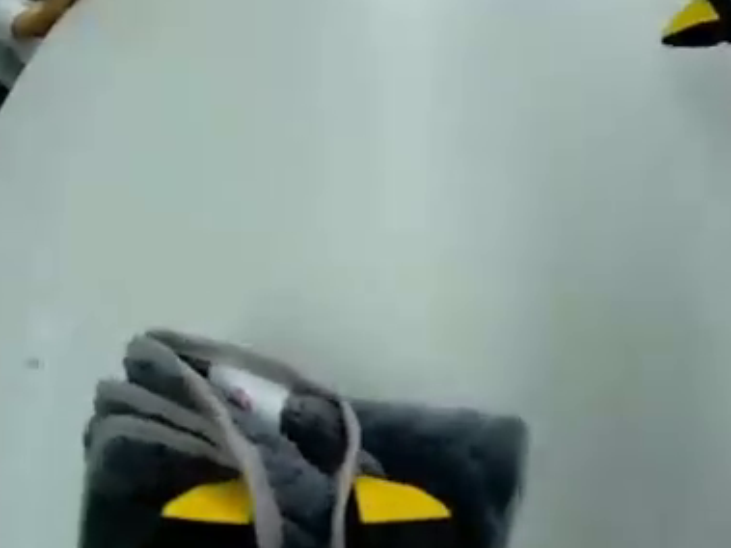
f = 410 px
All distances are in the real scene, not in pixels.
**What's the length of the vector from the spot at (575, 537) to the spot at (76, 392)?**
Best guess: 32.8 cm.

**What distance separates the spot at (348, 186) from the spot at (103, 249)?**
Close to 20.4 cm.

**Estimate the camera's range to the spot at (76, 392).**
Approximately 23.6 cm.

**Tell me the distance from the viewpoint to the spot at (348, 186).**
About 22.7 cm.

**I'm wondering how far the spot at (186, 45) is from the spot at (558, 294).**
Estimated: 40.7 cm.

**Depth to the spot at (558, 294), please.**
Its depth is about 17.6 cm.

